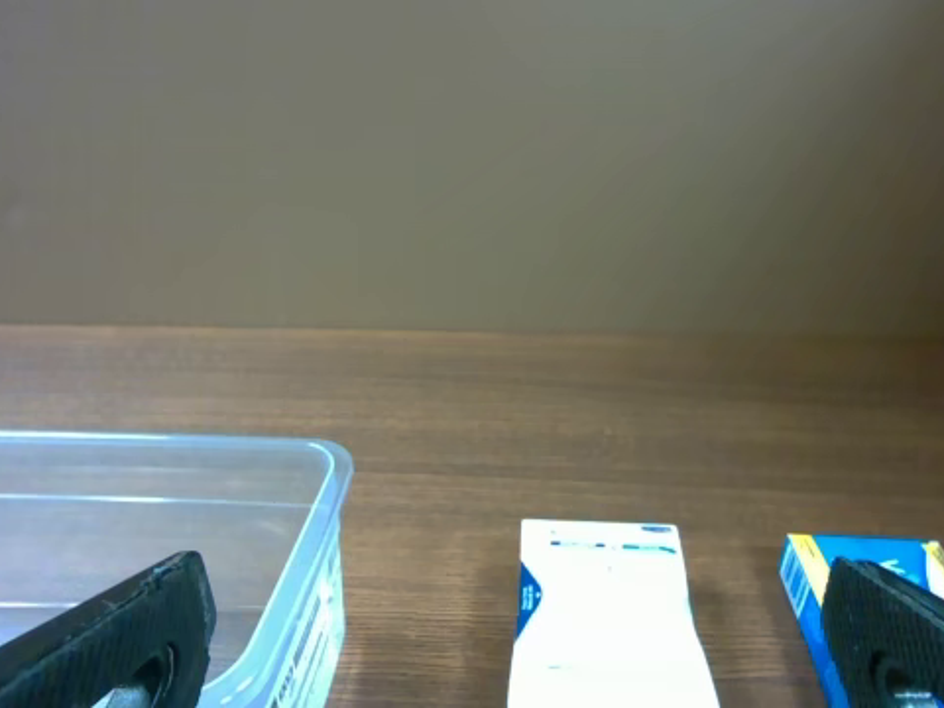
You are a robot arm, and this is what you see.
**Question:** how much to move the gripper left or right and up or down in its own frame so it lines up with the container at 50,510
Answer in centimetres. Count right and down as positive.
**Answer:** [-22.5, 11.6]

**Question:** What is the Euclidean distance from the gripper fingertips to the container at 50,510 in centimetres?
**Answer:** 30.0

